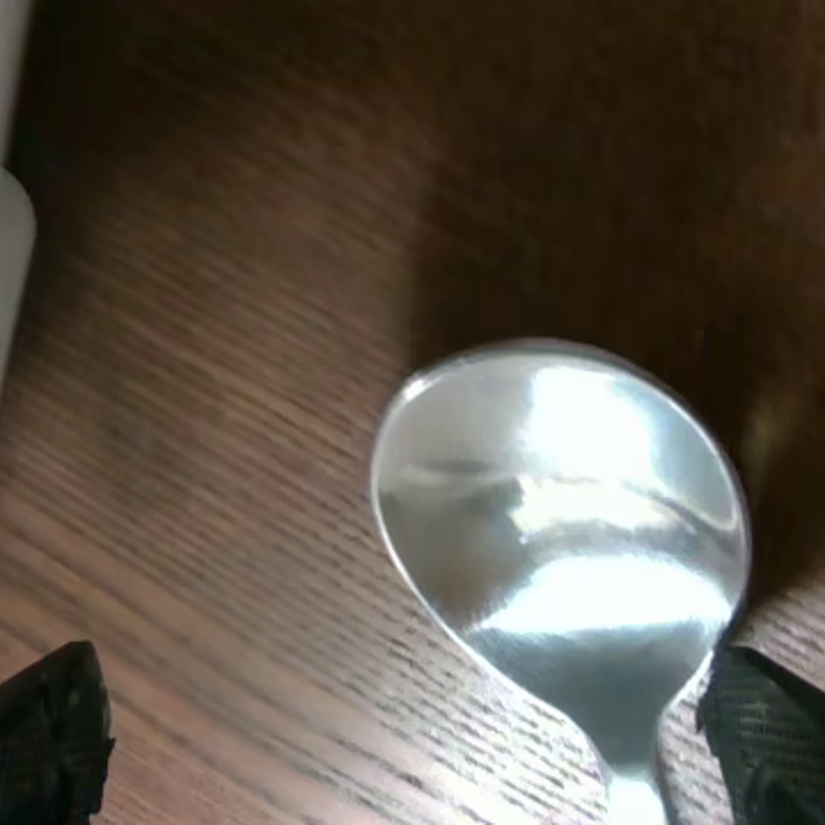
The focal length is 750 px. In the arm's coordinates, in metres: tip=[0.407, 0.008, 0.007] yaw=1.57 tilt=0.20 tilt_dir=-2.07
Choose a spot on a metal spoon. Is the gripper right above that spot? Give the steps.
Metal spoon: pixel (560, 507)
Going straight down, the gripper lands at: (422, 611)
Gap right in the picture ≈ 0.018 m
Gap up in the picture ≈ 0.022 m
Picture right, in the arm's axes = (cos(yaw), sin(yaw)) = (cos(1.57), sin(1.57)) = (0.001, 1.000)
Picture up, in the arm's axes = (-sin(yaw), cos(yaw)) = (-1.000, 0.001)
Move = gap right * picture right + gap up * picture up = 0.018 * (0.001, 1.000) + 0.022 * (-1.000, 0.001) = (-0.022, 0.018) m
Target = tip + move = (0.407, 0.008) + (-0.022, 0.018) = (0.385, 0.026) m
Length of the move = sqrt((-0.022)^2 + 0.018^2) = 0.028 m
Lined up (within 0.02 m)? 0.028 >= 0.02, so no
